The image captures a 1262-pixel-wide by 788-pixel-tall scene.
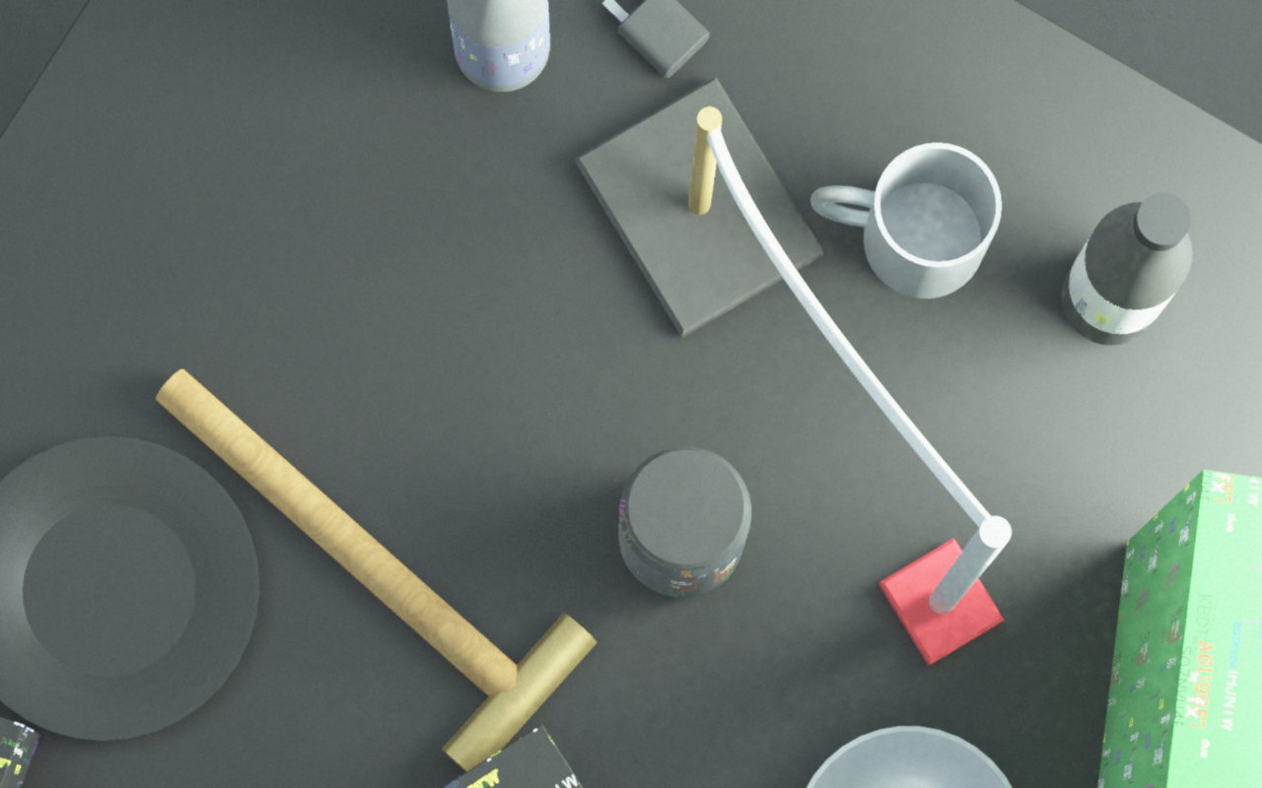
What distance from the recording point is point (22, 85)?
307.1cm

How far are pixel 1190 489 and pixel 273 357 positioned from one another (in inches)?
23.42

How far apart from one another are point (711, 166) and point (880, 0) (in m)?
0.227

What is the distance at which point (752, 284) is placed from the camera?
2.368 meters

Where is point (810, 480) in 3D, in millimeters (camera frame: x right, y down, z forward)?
(110, 53, 2363)

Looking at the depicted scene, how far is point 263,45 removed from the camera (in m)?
2.406

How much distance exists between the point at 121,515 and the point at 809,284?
44.5cm

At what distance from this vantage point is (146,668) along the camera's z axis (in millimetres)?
2336

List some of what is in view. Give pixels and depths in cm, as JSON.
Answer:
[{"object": "jar", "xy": [683, 521], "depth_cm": 222.9}, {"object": "mug", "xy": [923, 219], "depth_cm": 238.7}]

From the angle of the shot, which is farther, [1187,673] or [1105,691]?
[1105,691]

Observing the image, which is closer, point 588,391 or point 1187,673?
point 1187,673

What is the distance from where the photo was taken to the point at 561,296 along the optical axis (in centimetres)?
238.1

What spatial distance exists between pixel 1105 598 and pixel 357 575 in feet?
1.493

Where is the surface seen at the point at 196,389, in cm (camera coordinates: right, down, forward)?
(-26.4, -0.3, 234.6)

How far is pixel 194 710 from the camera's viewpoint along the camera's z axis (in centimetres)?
233.7

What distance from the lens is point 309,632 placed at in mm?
2345

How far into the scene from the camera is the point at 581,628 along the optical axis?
7.612 ft
